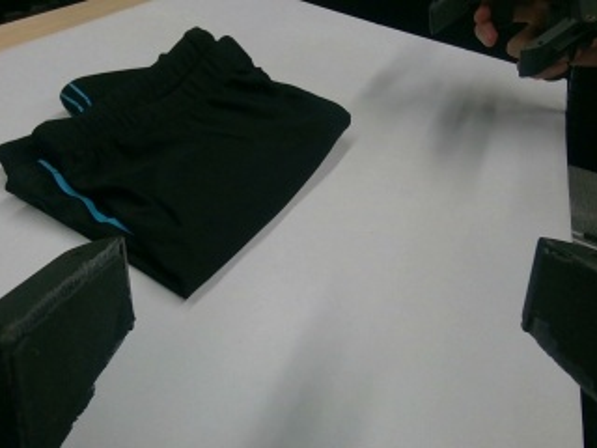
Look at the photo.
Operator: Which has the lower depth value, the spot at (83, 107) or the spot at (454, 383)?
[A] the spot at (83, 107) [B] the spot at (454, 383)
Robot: B
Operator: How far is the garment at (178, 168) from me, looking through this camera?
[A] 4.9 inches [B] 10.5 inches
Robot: B
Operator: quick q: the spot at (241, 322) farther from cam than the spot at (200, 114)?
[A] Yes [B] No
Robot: B
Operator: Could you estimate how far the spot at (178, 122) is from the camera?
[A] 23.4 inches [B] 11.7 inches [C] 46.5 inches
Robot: B
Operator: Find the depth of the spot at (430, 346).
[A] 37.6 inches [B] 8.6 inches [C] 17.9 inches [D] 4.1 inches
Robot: B
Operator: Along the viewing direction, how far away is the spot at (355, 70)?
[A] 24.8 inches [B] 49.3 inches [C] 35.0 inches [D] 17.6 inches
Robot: D
